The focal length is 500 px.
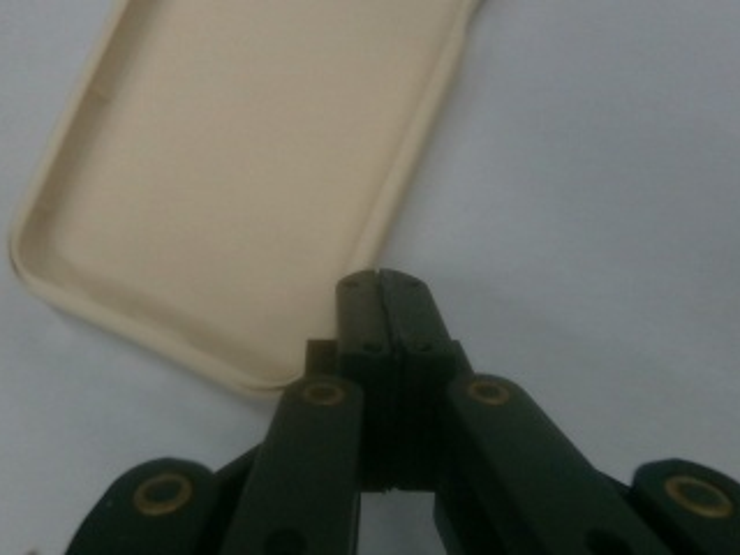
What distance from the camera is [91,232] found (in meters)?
0.115

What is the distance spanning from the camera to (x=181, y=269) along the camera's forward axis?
0.379 feet

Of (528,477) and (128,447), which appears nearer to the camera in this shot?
(528,477)

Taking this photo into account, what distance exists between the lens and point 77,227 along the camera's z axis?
114mm

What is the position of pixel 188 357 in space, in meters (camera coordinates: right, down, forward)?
(-0.041, 0.018, 0.110)

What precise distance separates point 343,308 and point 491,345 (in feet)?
0.140

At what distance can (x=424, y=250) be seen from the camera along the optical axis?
0.379 ft

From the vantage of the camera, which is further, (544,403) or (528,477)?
(544,403)

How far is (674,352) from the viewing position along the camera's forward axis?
0.364 feet

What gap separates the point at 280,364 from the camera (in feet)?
0.357

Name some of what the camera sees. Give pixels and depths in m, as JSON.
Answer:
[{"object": "case", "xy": [216, 174], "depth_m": 0.119}]

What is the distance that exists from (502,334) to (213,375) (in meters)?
0.065

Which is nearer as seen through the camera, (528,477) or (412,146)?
(528,477)

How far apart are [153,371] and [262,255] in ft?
0.123

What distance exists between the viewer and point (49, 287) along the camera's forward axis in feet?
0.375

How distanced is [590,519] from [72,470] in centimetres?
11.3

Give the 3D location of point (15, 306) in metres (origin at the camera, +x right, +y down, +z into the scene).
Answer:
(-0.089, 0.007, 0.118)

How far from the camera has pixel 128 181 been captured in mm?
119
